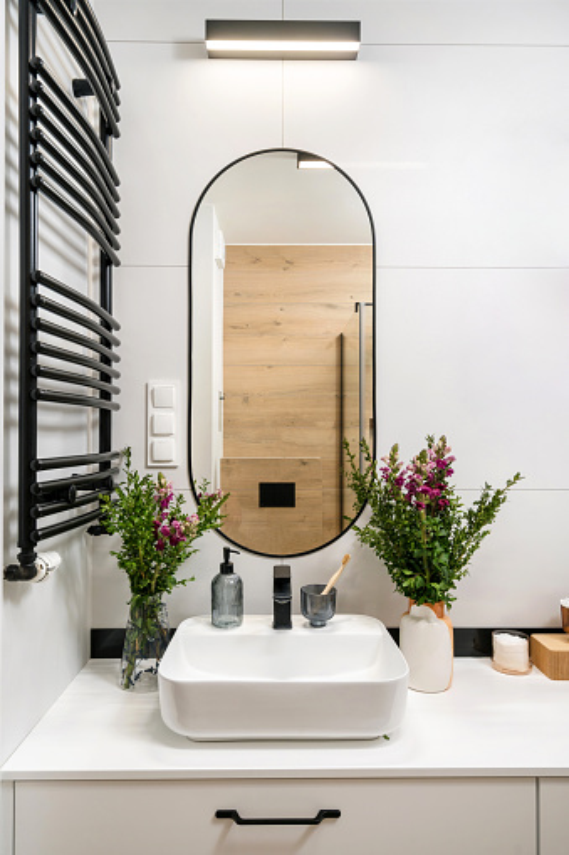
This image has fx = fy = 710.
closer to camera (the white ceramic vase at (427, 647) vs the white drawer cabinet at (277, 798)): the white drawer cabinet
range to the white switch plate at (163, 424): 1.73 metres
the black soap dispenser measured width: 0.07 metres
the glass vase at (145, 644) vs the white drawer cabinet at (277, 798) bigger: the white drawer cabinet
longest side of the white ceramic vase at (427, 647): 0.19 metres
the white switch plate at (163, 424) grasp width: 0.08 metres
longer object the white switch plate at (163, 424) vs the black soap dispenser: the white switch plate
